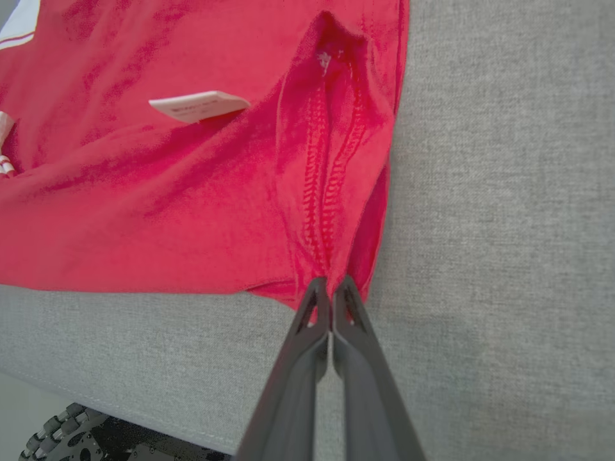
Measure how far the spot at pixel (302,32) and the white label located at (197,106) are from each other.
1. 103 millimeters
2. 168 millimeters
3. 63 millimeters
3
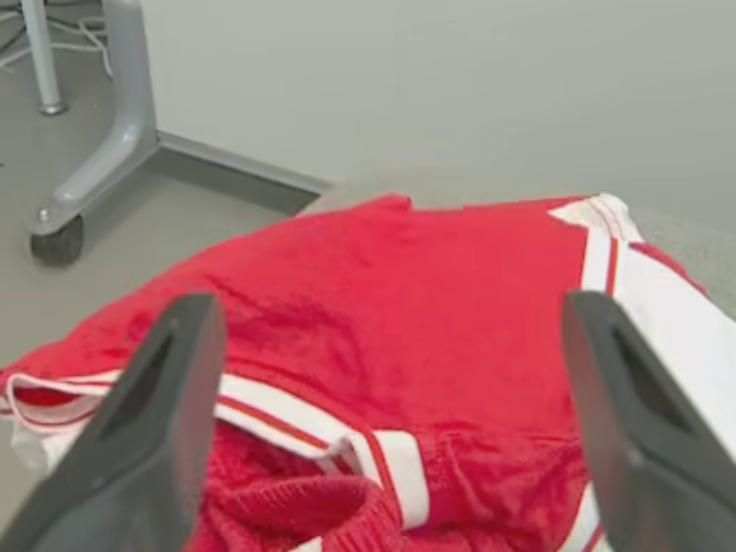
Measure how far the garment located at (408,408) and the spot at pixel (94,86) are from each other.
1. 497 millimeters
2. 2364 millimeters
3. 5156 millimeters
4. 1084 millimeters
4
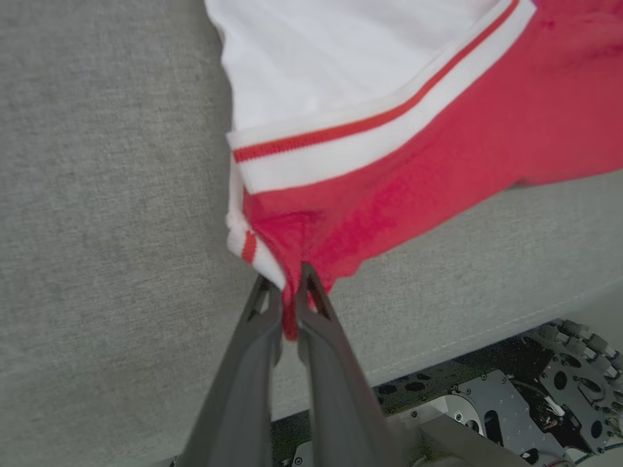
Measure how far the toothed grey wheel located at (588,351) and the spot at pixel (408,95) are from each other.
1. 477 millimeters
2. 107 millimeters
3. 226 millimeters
1
